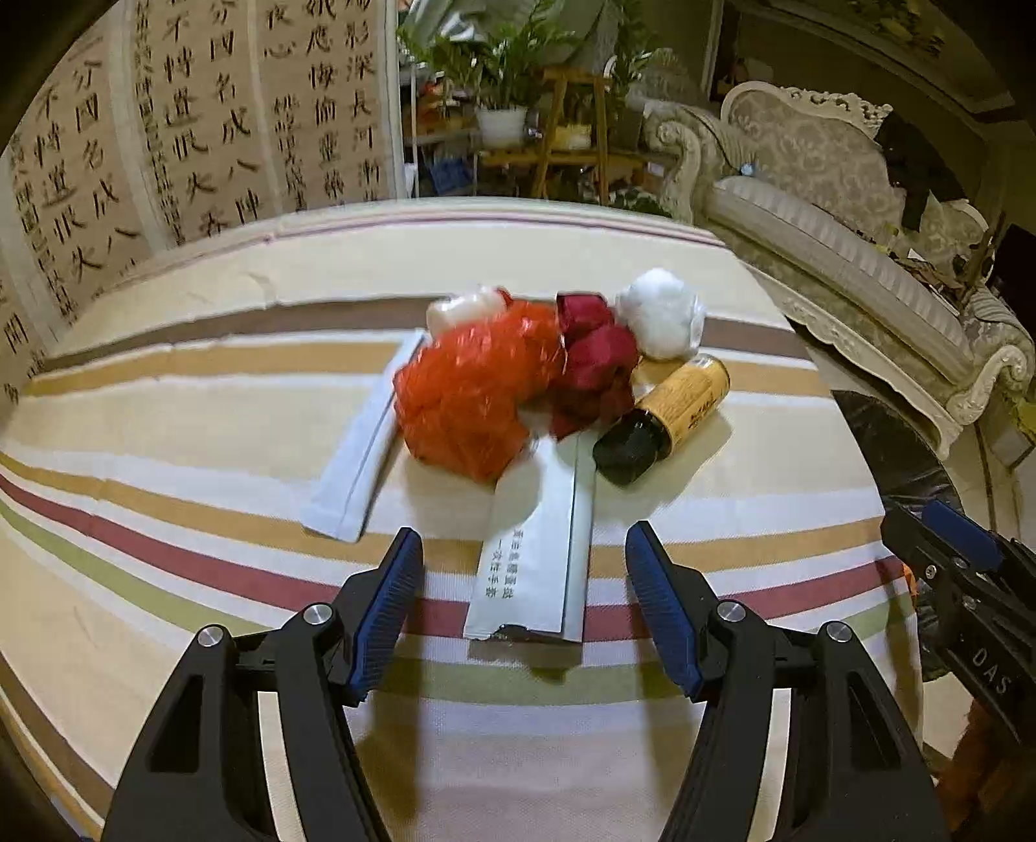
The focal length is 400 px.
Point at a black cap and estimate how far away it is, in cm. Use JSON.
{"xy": [631, 447], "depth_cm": 13.2}
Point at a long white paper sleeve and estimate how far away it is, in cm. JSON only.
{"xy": [538, 564], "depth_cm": 11.1}
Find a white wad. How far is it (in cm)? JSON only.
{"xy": [661, 318], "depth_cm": 17.0}
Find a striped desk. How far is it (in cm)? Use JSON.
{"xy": [195, 454], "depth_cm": 13.8}
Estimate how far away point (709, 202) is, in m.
1.198
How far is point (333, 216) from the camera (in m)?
0.301
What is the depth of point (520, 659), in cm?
10.4
